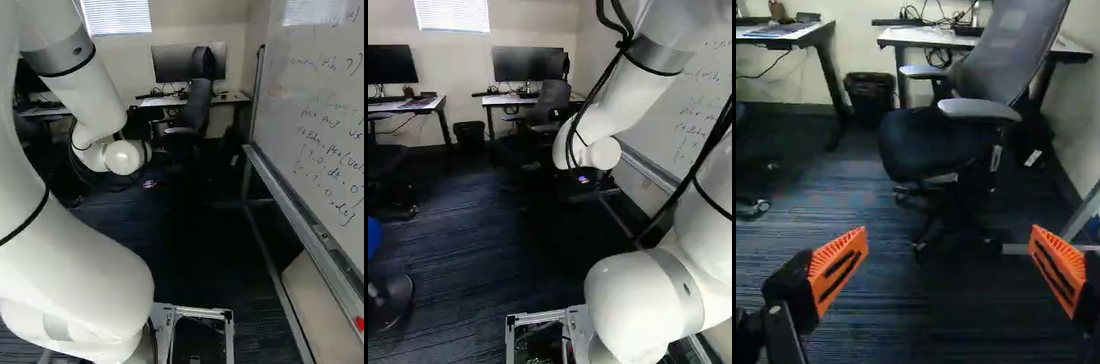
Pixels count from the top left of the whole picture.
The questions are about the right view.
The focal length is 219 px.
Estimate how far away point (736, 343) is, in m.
0.095
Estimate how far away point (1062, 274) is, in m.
0.132
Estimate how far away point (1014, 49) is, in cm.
71.6
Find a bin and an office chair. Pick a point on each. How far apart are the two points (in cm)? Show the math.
Bin: pixel (869, 94), depth: about 166.3 cm
Office chair: pixel (986, 71), depth: about 81.3 cm
Offset across the image: about 77.1 cm
Depth offset = 166.3 - 81.3 = 85.0 cm
Total distance = sqrt(offset across the image^2 + depth offset^2) = sqrt(77.1^2 + 85.0^2) = 114.8 cm
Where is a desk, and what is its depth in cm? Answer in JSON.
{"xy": [895, 36], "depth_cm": 120.7}
